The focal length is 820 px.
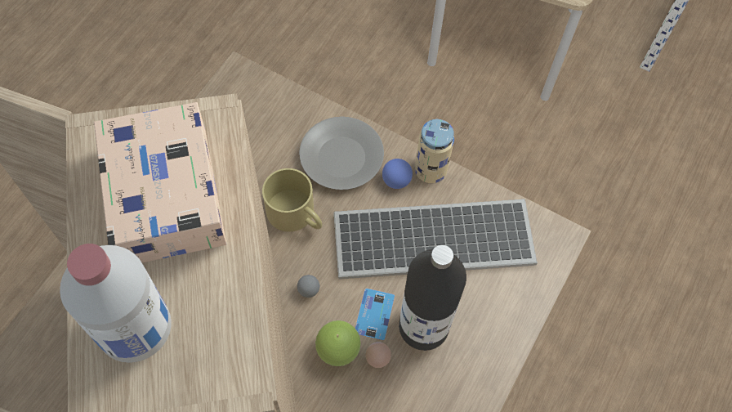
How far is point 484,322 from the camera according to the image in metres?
1.432

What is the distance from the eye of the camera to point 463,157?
2.512 metres

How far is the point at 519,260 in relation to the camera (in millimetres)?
1472

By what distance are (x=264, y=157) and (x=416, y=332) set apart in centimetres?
47.2

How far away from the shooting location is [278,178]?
4.888ft

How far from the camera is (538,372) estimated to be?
2213 millimetres

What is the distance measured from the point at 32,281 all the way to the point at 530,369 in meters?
1.403

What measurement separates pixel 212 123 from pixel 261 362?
0.267 m

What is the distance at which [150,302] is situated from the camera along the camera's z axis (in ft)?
2.271

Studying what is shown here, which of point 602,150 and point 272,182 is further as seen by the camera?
point 602,150

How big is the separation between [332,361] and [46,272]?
4.221 ft

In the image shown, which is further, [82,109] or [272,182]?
[82,109]

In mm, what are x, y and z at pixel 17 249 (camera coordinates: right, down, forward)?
(-996, 125, 2344)

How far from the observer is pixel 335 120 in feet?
5.218

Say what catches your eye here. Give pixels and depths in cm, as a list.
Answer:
- ball (378,355): 135.9 cm
- jar (434,150): 144.8 cm
- card (374,314): 143.4 cm
- plate (341,153): 157.6 cm

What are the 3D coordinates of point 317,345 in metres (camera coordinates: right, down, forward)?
(-0.080, 0.230, 1.356)

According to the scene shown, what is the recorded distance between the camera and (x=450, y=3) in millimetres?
2784

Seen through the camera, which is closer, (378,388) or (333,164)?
(378,388)
